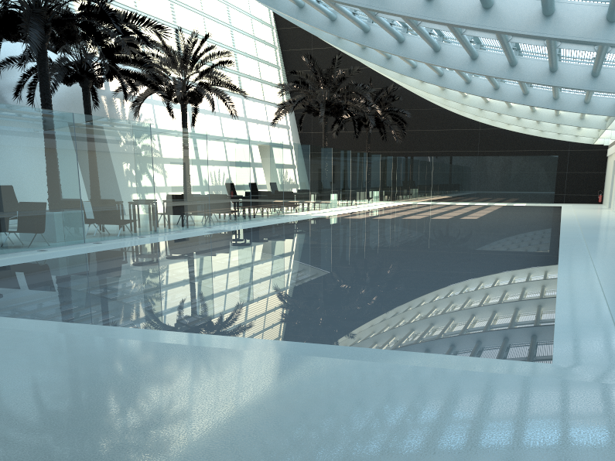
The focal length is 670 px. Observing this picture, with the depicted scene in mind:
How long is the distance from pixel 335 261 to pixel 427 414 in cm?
812

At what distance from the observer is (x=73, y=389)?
4427 millimetres

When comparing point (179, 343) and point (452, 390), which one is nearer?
point (452, 390)

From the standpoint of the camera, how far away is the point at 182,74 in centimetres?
2661

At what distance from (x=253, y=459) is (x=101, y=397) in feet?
4.82

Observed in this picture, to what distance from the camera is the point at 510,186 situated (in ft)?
132

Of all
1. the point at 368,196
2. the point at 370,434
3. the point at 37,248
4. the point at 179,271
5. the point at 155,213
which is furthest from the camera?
the point at 368,196

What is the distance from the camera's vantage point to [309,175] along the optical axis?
1100 inches

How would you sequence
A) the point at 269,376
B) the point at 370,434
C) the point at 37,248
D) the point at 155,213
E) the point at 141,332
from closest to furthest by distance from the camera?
the point at 370,434 → the point at 269,376 → the point at 141,332 → the point at 37,248 → the point at 155,213

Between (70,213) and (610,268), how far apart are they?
10.5 metres

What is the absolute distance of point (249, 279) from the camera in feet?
32.2

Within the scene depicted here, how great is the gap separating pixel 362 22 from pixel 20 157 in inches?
354

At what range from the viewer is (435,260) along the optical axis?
12252 mm

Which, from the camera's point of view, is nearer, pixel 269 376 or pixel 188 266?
pixel 269 376

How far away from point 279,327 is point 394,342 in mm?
1226

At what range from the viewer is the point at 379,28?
60.7ft

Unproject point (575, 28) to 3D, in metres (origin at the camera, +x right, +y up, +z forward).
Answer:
(4.20, 3.09, 11.29)

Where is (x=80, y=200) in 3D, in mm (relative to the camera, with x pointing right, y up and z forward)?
(-4805, 591, 14774)

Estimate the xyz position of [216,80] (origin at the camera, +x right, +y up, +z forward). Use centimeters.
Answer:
(-353, 570, 2818)

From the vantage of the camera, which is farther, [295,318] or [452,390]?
[295,318]

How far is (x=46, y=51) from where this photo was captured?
15530 millimetres

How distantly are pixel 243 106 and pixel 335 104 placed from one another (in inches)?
297

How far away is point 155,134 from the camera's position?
17.5m
